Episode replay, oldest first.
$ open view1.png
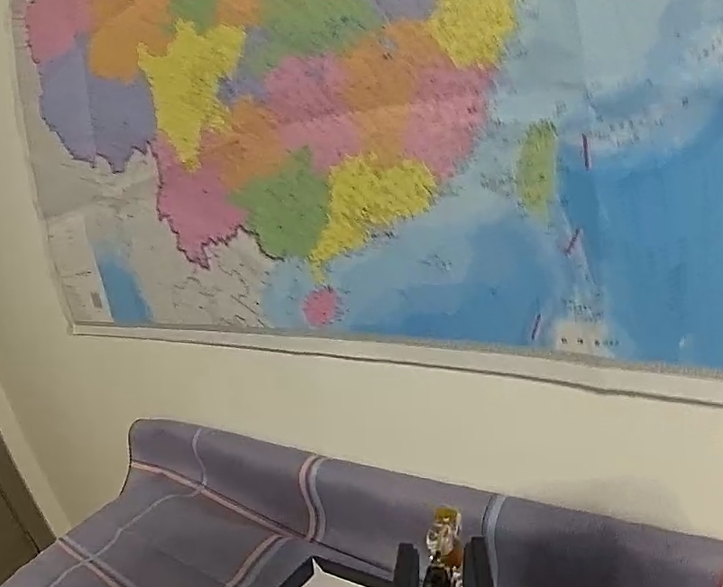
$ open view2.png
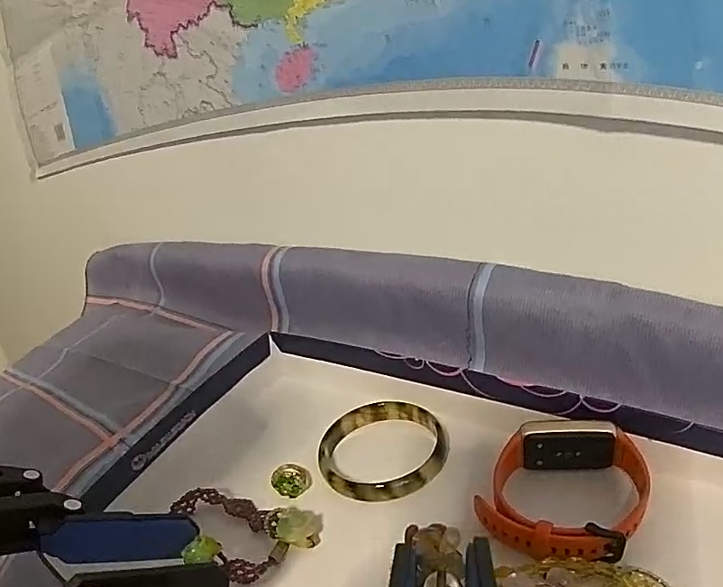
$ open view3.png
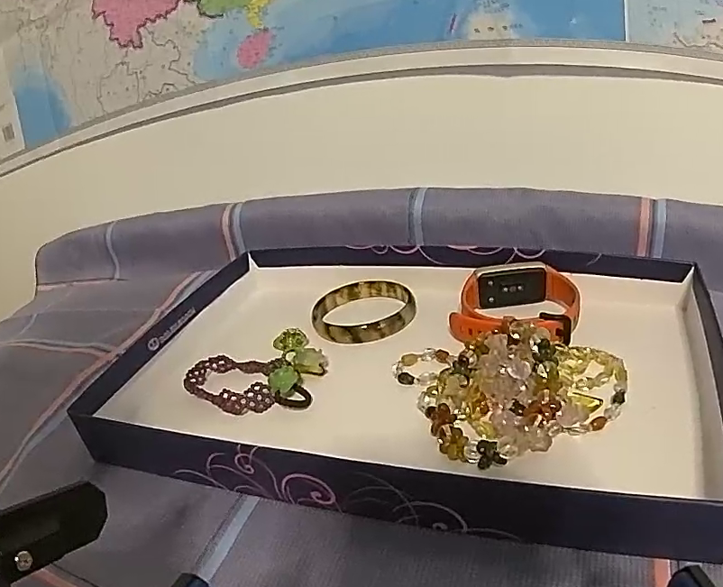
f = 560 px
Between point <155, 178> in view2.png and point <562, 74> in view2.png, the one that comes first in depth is point <562, 74> in view2.png.
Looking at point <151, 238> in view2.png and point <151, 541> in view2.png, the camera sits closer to point <151, 541> in view2.png.
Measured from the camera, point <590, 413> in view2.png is 223 millimetres away.
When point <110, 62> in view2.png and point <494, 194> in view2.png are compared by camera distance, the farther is point <110, 62> in view2.png.
